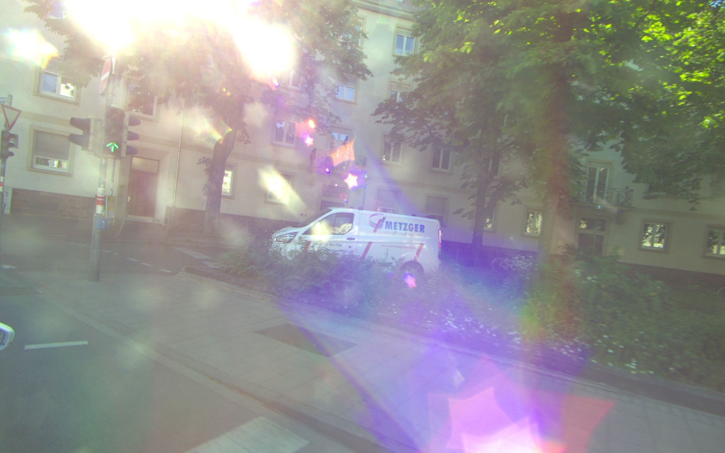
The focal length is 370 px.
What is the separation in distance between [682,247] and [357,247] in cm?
2060

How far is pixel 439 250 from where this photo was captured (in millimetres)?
10662

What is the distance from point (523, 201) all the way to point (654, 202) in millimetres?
6896

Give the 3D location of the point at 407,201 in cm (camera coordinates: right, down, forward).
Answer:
(254, -201, 2197)

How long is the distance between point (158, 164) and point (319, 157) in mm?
8076

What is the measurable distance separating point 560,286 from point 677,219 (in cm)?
2111

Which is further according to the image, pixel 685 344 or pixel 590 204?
pixel 590 204

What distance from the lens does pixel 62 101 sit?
15740 mm

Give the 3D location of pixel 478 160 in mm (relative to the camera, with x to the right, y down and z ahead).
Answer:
(2227, -1441, 7285)

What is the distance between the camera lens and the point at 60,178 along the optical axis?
16.0m

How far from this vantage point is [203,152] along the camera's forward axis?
18695mm

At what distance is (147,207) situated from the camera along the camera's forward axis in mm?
18415

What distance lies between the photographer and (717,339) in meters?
4.12

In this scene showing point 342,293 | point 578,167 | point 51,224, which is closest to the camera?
point 342,293

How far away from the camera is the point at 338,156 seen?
21.3 meters

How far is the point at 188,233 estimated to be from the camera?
1715cm

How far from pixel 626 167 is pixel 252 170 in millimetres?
16704

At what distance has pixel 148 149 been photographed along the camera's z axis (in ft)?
57.8

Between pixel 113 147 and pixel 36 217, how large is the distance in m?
12.6

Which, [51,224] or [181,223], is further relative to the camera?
[181,223]

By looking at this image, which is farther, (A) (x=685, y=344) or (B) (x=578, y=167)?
(B) (x=578, y=167)

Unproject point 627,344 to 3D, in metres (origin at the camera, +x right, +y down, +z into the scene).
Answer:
(3.12, 1.23, 4.41)

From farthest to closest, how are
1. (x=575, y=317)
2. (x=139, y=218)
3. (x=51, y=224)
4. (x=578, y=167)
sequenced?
(x=139, y=218)
(x=51, y=224)
(x=578, y=167)
(x=575, y=317)
